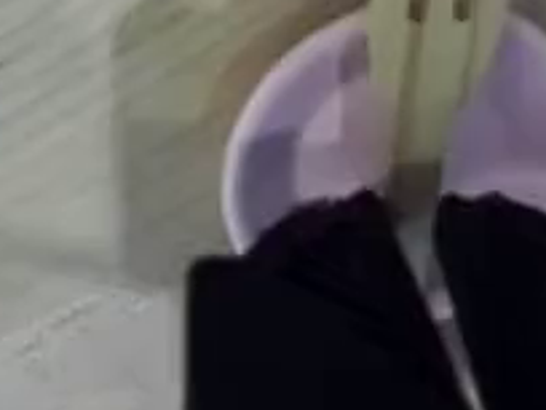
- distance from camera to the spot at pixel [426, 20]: 19.1 cm
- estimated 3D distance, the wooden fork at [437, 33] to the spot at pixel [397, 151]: 2.5 cm
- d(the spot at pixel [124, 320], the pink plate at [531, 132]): 10.1 cm
